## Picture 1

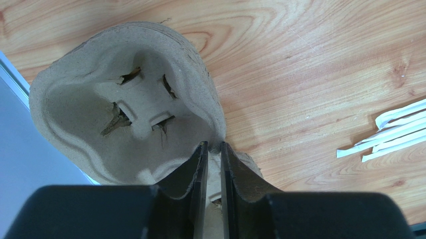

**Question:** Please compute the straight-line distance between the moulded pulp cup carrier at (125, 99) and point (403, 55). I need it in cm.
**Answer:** Around 25.1 centimeters, point to point.

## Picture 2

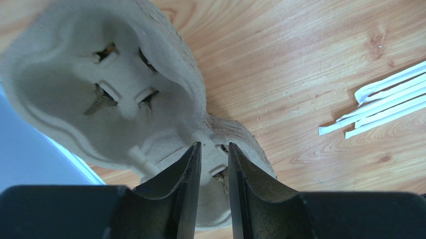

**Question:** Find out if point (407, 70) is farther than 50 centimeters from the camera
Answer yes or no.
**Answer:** No.

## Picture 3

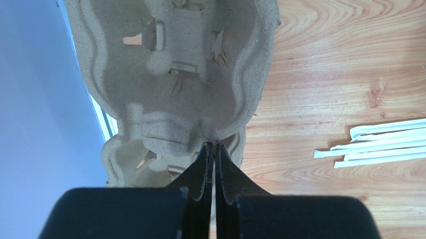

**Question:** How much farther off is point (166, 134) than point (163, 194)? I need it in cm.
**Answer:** by 10.7 centimeters

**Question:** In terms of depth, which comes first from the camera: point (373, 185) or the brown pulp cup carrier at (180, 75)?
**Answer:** The brown pulp cup carrier at (180, 75) is closer.

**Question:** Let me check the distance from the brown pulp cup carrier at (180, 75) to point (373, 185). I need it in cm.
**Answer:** Roughly 33.4 centimeters in a straight line.

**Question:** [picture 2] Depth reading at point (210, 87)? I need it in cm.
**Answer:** Looks like 20.8 centimeters.

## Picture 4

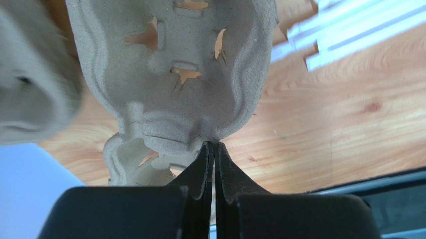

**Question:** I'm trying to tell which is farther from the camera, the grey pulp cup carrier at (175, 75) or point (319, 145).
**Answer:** Point (319, 145).

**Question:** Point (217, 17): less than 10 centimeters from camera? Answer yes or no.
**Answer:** No.

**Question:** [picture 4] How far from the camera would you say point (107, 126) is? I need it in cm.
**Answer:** 22.2 centimeters or so.

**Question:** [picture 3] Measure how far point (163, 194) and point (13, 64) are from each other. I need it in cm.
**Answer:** It's about 27.6 centimeters.

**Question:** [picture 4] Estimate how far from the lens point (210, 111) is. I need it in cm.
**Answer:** 14.3 centimeters, roughly.

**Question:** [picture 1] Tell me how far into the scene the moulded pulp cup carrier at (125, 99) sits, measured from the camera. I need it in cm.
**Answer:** Roughly 17.1 centimeters.

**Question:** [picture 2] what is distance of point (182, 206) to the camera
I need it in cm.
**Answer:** 7.0 centimeters, roughly.

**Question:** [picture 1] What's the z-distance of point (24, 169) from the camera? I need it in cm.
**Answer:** Roughly 22.2 centimeters from the viewpoint.

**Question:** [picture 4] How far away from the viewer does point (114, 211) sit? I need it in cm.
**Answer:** About 3.1 centimeters from the camera.

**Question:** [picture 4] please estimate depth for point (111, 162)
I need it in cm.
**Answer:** Depth: 15.4 centimeters.

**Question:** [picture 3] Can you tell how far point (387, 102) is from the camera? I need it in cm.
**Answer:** Somewhere near 26.0 centimeters.

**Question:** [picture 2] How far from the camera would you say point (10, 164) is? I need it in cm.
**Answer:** Roughly 22.9 centimeters from the viewpoint.

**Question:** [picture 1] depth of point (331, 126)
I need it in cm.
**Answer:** The camera is 23.2 centimeters from point (331, 126).

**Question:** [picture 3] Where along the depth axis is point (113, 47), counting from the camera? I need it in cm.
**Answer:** Roughly 12.2 centimeters from the viewpoint.

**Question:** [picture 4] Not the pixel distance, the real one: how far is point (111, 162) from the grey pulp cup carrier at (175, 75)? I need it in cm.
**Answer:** About 8.0 centimeters, straight-line.

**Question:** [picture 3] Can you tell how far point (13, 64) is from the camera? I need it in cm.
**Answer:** The camera is 21.5 centimeters from point (13, 64).

